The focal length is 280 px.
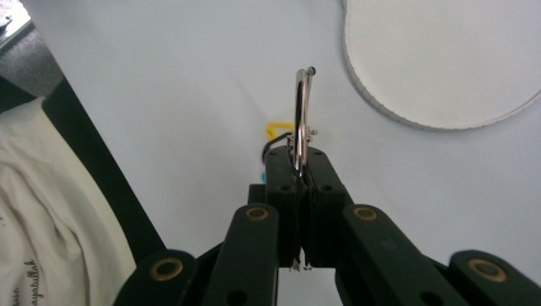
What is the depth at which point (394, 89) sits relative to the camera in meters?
0.23

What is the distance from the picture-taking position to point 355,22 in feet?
0.78

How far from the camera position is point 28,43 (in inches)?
43.30

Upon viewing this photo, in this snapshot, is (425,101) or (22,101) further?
(22,101)

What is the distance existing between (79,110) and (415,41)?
1.304 ft

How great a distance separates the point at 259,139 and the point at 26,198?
12.31 inches

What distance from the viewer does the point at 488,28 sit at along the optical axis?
0.727ft

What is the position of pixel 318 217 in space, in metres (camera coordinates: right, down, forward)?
(0.014, 0.018, 0.079)

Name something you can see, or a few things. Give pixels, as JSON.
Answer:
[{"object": "key ring", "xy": [303, 103]}]

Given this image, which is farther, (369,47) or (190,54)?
(190,54)

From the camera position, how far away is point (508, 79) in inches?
8.52

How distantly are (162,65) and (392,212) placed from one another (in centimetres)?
25.8

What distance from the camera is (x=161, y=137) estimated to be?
0.905ft

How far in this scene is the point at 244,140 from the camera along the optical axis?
261 mm

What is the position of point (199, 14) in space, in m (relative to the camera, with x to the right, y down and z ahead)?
(-0.070, -0.137, 0.274)

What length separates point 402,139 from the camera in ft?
0.78

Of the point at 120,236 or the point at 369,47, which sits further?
the point at 120,236

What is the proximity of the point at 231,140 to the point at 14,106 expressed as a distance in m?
0.43
